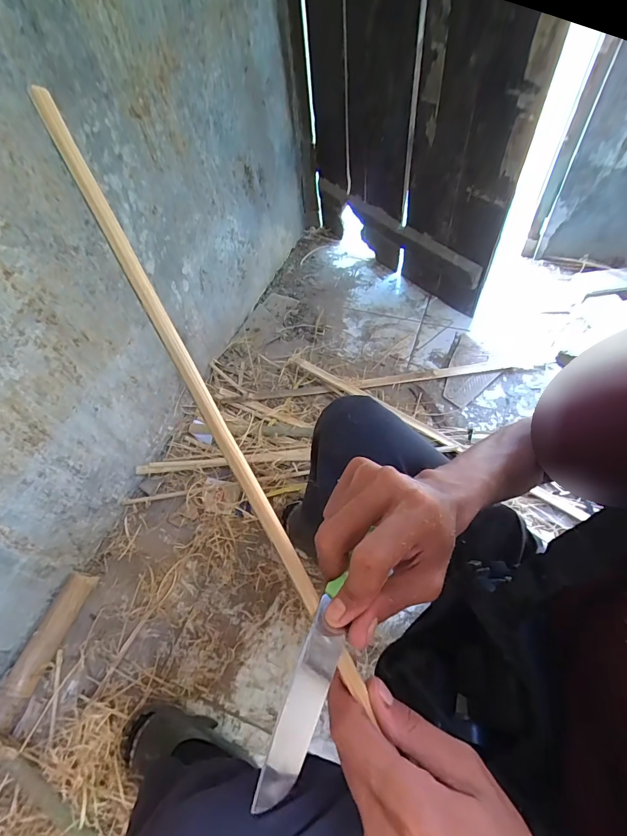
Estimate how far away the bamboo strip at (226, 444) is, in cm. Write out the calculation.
Opposite edges: (34, 84), (377, 724)
Real size ≈ 41.4 cm
Apparent size = √((377 − 34)² + (724 − 84)²) = 726 px
Focal length ≈ 390 px
Distance from the camera = focal length × real size / apparent size = 390 × 41.4 / 726 = 22.2 cm
